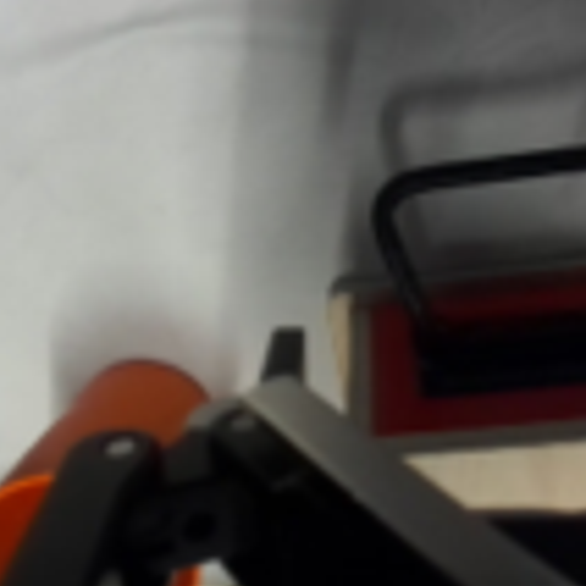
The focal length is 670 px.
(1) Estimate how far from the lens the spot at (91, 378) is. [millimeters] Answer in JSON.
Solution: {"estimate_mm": 307}
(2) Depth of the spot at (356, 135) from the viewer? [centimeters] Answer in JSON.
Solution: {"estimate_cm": 24.9}
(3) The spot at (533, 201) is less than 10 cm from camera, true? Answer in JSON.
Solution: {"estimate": false}
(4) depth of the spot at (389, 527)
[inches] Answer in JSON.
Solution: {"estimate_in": 3.2}
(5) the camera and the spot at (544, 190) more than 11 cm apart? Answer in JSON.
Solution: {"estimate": true}
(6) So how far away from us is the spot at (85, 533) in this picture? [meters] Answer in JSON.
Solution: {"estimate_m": 0.089}
